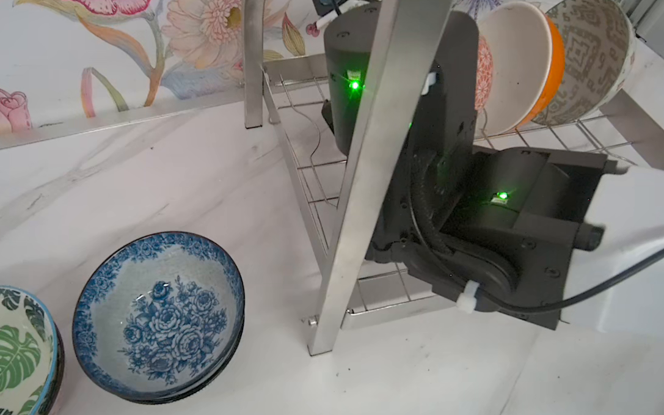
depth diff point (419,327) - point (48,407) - 134 millimetres.
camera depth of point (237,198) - 417 millimetres.
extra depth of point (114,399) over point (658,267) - 106 millimetres.
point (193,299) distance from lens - 311 millimetres.
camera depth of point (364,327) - 355 millimetres.
